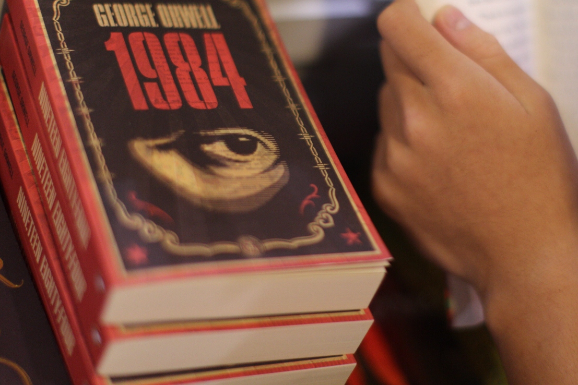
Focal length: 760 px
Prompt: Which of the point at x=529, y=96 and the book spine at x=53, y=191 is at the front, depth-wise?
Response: The book spine at x=53, y=191.

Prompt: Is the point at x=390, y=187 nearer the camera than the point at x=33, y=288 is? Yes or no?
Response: No.

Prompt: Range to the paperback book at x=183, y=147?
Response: 329 mm.

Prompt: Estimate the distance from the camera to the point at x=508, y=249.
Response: 377 mm.

